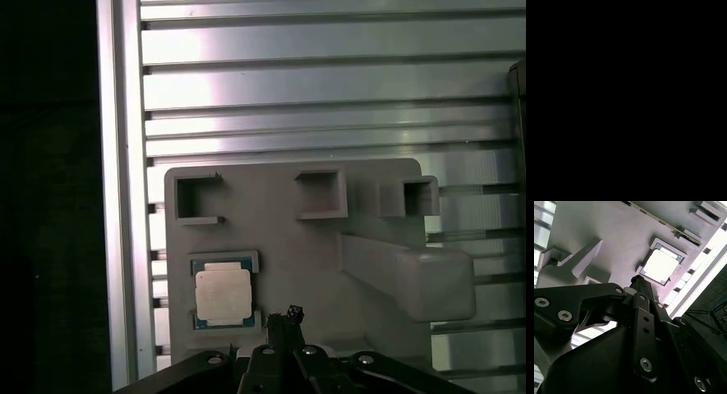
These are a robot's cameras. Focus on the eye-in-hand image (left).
Camera-to-cpu located at (223, 294) range in mm? Reply in plain English. 254mm from the camera.
What's the length of the vector from the cpu located at (223, 294) to the point at (184, 283) in mm? Reply in plain English. Best guess: 37mm.
Report the depth value at the point at (480, 150). Measure in mm. Reply in plain English. That's 287mm.
Where along the depth axis is the point at (142, 166), counting from the camera in mm? Reply in plain English. Close to 277mm.
Depth to the point at (460, 152), please. Measure in mm. Reply in plain English. The point at (460, 152) sits about 286mm away.
How far is the point at (57, 289) to the point at (480, 150) in mm? Reply in plain English. Roughly 1243mm in a straight line.
